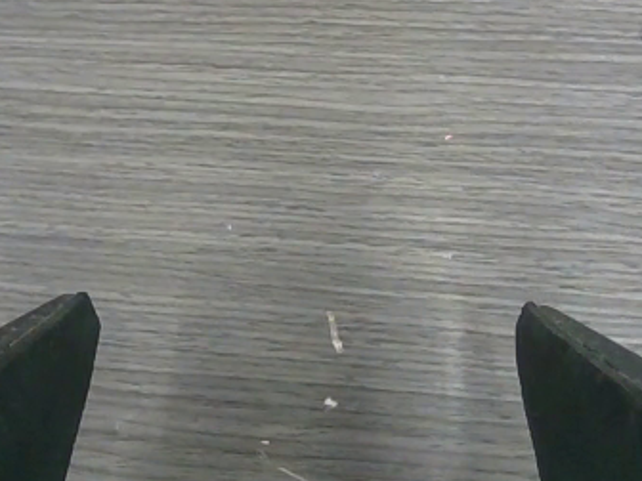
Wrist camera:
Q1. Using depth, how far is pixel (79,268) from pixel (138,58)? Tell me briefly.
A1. approx 6.7 centimeters

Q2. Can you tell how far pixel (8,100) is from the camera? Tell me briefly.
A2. 21.9 centimeters or so.

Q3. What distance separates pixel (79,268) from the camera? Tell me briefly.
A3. Approximately 19.9 centimeters.

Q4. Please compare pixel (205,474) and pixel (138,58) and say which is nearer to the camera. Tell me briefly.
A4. The closer one is pixel (205,474).

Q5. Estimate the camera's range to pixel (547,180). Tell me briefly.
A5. Maybe 20.1 centimeters.

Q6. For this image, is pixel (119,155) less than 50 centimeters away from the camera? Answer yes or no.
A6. Yes.

